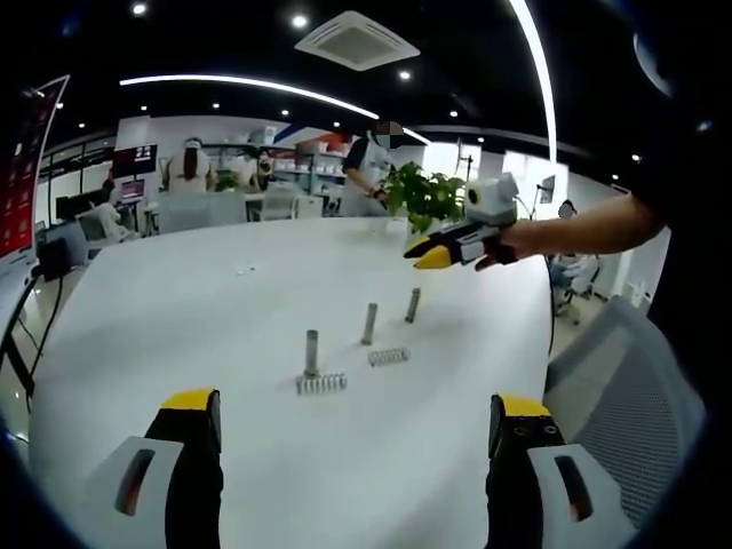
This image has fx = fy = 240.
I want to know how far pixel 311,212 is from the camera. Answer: 3.14 meters
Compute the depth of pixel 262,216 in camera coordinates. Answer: 2.77 meters
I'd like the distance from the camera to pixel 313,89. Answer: 3.57 meters
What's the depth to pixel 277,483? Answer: 0.13 meters
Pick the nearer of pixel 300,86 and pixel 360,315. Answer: pixel 360,315
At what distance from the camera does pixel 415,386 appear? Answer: 0.25 meters
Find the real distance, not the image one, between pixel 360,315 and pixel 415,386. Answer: 0.16 meters
